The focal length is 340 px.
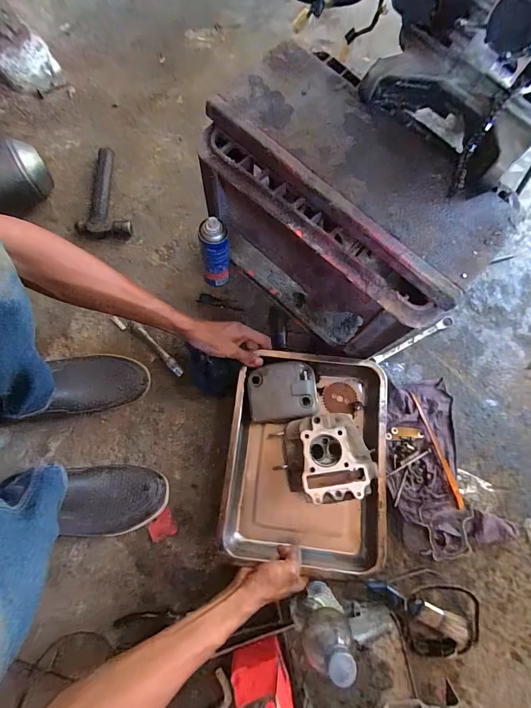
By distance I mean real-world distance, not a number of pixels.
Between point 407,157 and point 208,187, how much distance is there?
28.9 cm

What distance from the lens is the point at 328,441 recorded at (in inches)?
20.88

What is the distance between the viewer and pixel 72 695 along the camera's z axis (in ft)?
1.165

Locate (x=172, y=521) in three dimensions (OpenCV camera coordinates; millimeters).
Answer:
(-168, 303, 612)

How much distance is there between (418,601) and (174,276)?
2.492 ft

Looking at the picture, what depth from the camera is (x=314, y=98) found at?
1.527 feet

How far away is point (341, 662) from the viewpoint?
0.381 meters

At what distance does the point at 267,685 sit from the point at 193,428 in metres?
0.397

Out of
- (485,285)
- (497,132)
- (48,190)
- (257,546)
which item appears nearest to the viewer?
(497,132)

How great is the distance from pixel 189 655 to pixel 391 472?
16.65 inches

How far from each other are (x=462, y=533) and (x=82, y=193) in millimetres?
1007

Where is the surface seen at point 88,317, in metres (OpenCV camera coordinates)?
(-0.354, -0.072, 0.674)

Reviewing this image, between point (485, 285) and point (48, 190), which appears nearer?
point (48, 190)

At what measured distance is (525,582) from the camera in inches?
23.94

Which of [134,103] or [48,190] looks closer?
[48,190]

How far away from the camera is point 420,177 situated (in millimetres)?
449

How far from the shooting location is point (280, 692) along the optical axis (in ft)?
1.578

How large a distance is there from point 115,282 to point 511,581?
836 mm

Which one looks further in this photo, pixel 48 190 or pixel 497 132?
pixel 48 190

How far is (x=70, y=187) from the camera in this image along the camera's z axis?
0.720 meters

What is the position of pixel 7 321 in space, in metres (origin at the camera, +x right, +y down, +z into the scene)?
(-0.209, -0.026, 0.273)

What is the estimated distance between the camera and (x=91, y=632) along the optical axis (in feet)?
1.853

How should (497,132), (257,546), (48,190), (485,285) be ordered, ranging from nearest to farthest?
(497,132)
(257,546)
(48,190)
(485,285)
